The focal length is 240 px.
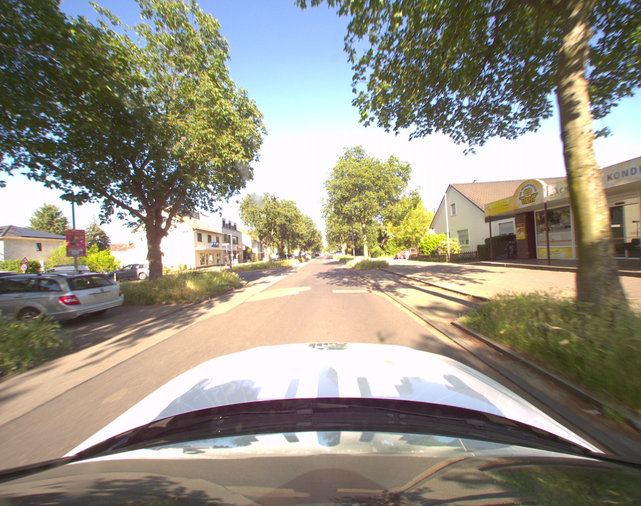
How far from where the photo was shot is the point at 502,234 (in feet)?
47.9

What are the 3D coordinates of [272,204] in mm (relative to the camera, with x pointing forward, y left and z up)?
(31858, 7029, 6184)

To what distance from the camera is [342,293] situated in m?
9.04

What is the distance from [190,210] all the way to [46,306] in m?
8.71

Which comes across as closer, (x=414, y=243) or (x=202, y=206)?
(x=202, y=206)

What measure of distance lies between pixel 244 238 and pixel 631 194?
68.8 metres

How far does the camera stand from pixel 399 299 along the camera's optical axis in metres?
7.47

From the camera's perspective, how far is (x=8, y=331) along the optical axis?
4.49 meters

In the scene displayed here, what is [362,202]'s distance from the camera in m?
22.8

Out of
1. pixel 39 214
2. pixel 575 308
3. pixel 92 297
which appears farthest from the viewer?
pixel 39 214

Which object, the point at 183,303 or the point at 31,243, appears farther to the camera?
the point at 31,243

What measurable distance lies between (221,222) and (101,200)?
37.4 meters

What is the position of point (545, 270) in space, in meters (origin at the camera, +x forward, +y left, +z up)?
(9.81, -9.04, -0.75)

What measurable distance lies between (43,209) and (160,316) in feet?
219

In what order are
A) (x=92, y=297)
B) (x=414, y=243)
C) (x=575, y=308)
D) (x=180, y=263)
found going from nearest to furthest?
(x=575, y=308) → (x=92, y=297) → (x=180, y=263) → (x=414, y=243)

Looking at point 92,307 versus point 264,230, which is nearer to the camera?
point 92,307

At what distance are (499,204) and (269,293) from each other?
12.7 m

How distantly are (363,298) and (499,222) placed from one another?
47.3ft

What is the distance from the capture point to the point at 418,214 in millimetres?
39150

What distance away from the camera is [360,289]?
986 cm

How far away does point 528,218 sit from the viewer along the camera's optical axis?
1310 cm

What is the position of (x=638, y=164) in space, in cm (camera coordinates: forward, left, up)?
(710, -929, 253)

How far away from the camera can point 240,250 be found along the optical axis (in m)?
58.1
